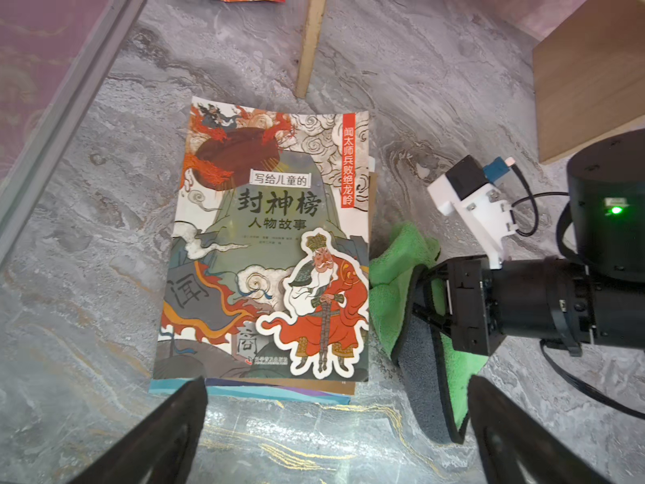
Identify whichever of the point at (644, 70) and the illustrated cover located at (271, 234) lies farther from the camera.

I'd go with the point at (644, 70).

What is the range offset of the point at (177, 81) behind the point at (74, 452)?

Depth difference is 0.068 m.

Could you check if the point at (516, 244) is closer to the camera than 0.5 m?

yes

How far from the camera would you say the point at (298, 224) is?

I'd say 0.249 m.

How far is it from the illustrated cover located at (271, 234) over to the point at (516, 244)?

0.346 m or so.

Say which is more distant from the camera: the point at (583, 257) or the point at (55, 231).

The point at (55, 231), I'd say.

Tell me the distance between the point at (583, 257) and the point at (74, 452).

I'd say 0.423 m.

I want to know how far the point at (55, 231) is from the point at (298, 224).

Approximately 0.231 m.

